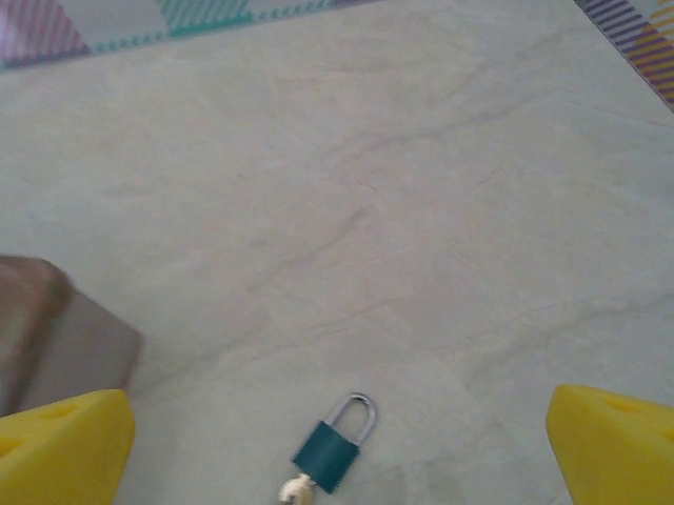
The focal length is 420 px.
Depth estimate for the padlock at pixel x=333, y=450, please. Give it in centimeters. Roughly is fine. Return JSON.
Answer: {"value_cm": 20}
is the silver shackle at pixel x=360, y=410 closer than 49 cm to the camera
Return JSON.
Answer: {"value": true}
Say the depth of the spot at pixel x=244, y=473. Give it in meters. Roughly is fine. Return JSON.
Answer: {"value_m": 0.21}
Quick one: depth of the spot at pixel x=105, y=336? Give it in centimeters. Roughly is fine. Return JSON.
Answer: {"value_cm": 22}
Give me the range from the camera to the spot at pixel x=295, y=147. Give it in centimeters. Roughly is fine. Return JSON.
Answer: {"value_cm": 32}
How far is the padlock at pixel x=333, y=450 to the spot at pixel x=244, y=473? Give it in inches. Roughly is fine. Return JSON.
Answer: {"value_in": 2}
